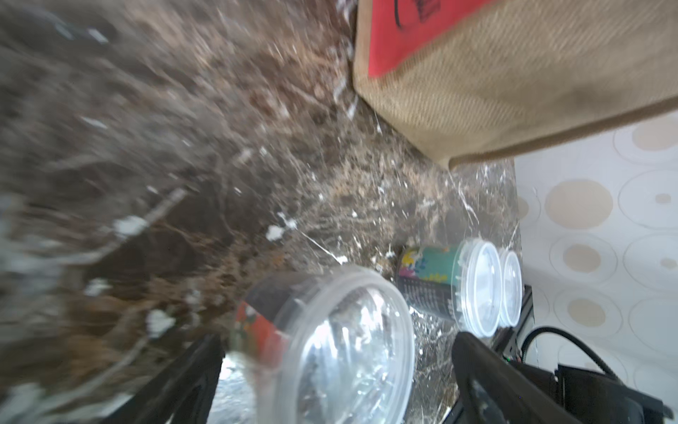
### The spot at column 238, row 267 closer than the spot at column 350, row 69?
yes

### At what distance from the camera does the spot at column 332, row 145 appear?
17.1 centimeters

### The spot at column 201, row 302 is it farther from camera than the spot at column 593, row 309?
no

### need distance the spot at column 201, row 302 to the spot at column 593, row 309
75.7 centimeters

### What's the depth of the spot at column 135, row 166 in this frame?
9.7 centimeters

